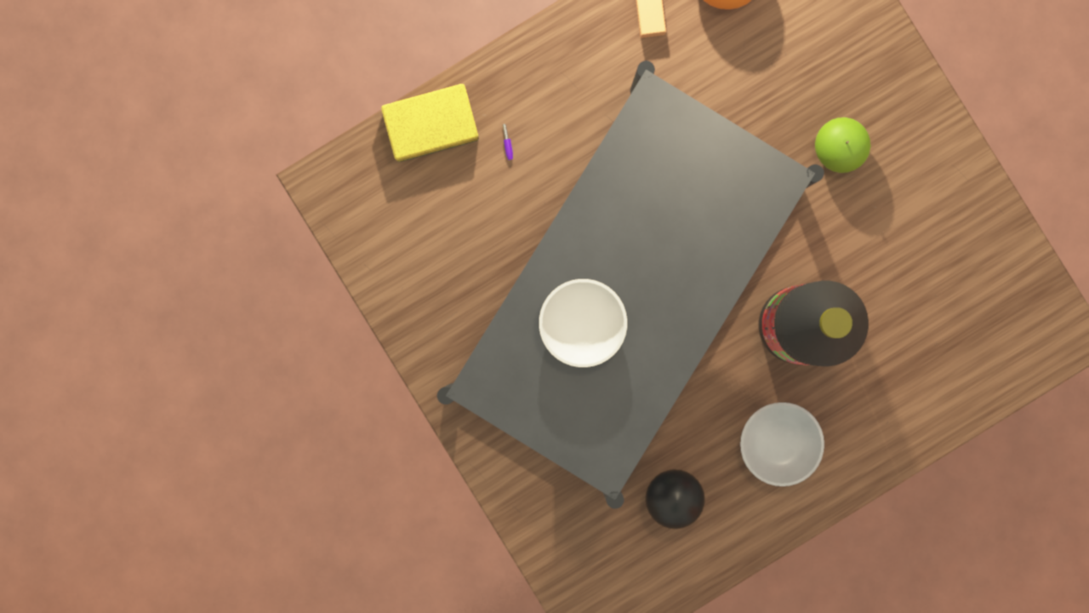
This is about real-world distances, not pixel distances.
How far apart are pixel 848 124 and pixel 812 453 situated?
1.217 ft

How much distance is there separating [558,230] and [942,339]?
1.595 feet

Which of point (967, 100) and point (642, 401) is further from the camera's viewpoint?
point (967, 100)

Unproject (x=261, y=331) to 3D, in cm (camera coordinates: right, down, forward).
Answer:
(-43.1, 3.8, 305.3)

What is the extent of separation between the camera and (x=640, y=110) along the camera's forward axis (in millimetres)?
2104

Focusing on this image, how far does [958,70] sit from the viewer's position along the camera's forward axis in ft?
10.04

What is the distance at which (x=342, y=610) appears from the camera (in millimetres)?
3046

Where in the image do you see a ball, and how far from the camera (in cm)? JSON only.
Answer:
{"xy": [675, 499], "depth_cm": 220.8}

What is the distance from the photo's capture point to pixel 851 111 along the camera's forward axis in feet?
7.49

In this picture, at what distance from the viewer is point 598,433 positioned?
6.884 ft

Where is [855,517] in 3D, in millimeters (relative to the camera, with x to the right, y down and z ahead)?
(474, 321, 3049)

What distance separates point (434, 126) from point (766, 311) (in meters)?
0.42

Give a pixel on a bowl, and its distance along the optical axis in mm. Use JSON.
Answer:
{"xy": [583, 323], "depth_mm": 2096}

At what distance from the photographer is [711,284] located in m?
2.10

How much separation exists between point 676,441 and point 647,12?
1.596 feet

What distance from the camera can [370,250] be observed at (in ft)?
7.48

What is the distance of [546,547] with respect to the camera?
2.27m

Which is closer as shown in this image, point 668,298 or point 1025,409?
point 668,298

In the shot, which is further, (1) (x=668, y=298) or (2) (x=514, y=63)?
(2) (x=514, y=63)
